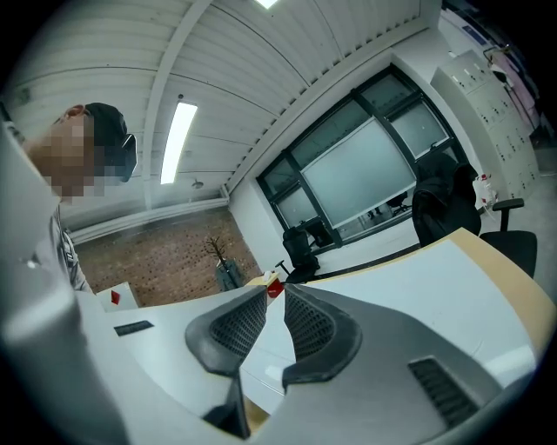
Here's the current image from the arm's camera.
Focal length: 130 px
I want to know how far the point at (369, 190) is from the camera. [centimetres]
191.4 centimetres
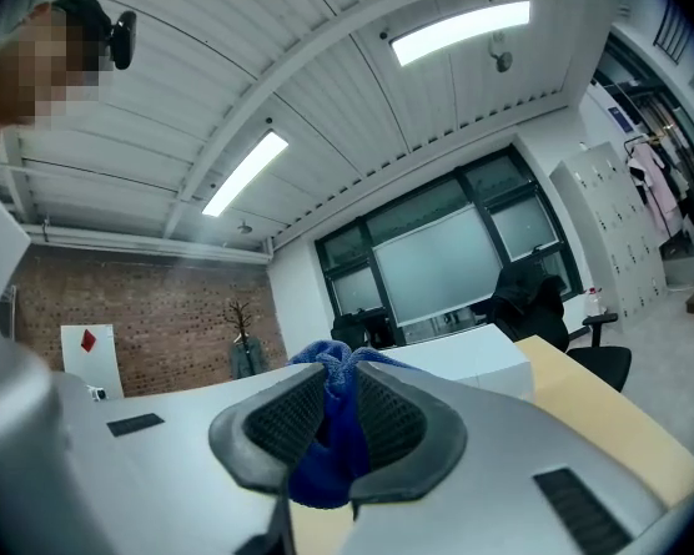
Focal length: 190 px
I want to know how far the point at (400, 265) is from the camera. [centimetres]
285.0 centimetres
